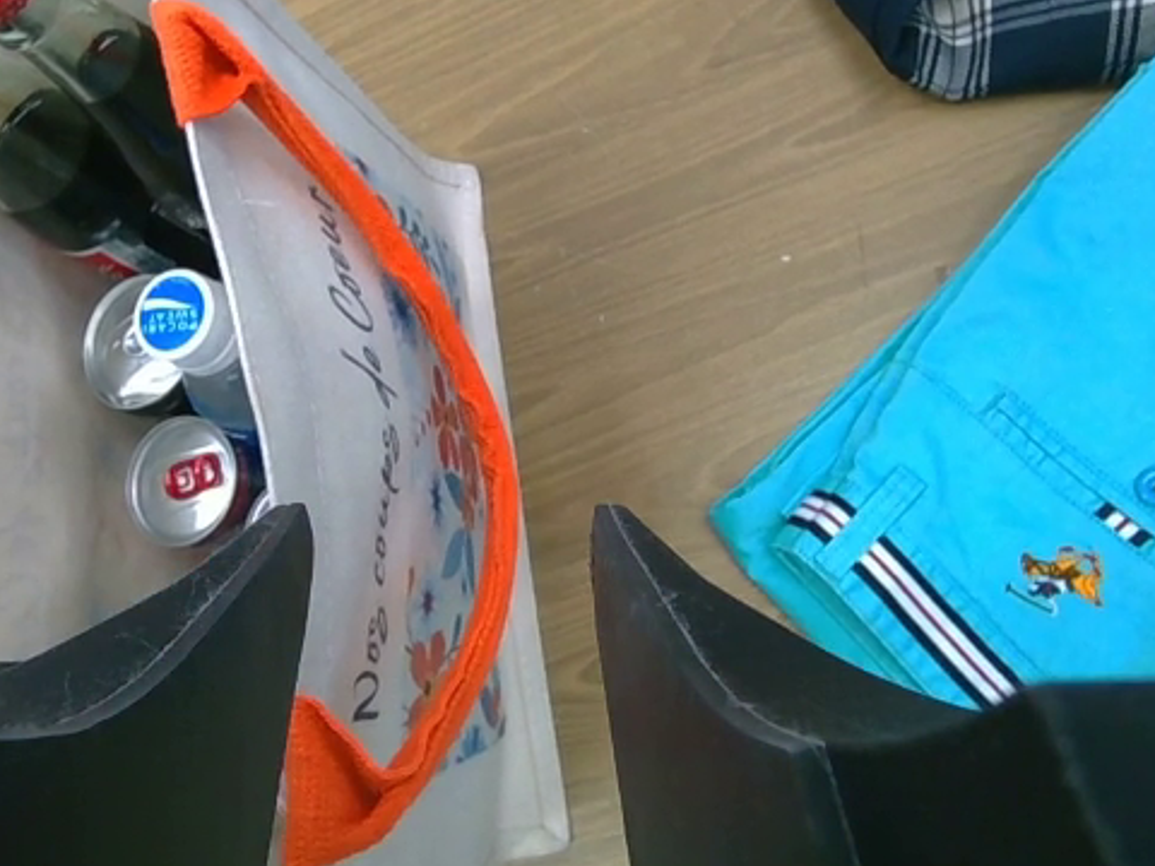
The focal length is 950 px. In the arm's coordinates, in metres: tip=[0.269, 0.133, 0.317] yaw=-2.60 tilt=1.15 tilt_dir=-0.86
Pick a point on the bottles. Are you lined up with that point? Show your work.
Bottles: pixel (68, 152)
Spot straight below the gripper: (709, 606)
Offset right in the image ≈ -0.185 m
Offset up in the image ≈ 0.153 m
Image right, in the arm's axes = (cos(yaw), sin(yaw)) = (cos(-2.60), sin(-2.60)) = (-0.857, -0.516)
Image up, in the arm's axes = (-sin(yaw), cos(yaw)) = (0.516, -0.857)
Move = offset right × image right + offset up × image up = -0.185 × (-0.857, -0.516) + 0.153 × (0.516, -0.857) = (0.237, -0.036) m
New position = tip + move = (0.269, 0.133) + (0.237, -0.036) = (0.506, 0.097) m
Length of the move = √(0.237² + (-0.036)²) = 0.240 m
Lined up (within 0.02 m)? 0.240 ≥ 0.02, so no
